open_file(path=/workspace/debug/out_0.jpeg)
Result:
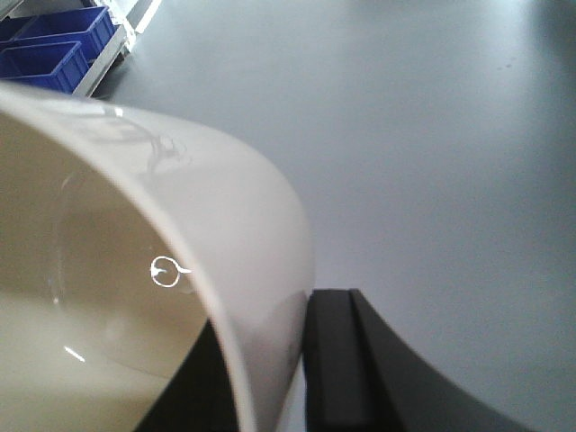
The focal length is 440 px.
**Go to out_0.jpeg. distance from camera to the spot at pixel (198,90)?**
233 cm

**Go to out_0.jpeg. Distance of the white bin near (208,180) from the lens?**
9 cm

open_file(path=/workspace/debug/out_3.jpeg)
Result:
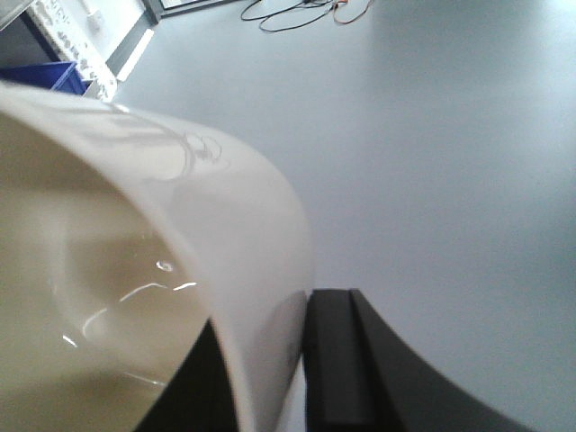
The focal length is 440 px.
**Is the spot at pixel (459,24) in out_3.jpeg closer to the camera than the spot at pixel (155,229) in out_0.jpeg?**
No

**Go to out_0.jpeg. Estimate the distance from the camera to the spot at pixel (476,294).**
113 cm

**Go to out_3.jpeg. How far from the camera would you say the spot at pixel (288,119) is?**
189 cm

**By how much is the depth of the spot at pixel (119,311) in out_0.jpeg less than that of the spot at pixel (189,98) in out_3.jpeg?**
213 cm

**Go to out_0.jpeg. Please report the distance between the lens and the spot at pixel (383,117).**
171 cm

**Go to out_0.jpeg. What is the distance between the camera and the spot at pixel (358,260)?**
131 cm

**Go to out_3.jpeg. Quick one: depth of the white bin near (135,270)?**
15 cm

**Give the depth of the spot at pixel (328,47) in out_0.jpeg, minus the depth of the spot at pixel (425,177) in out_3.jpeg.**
77 cm

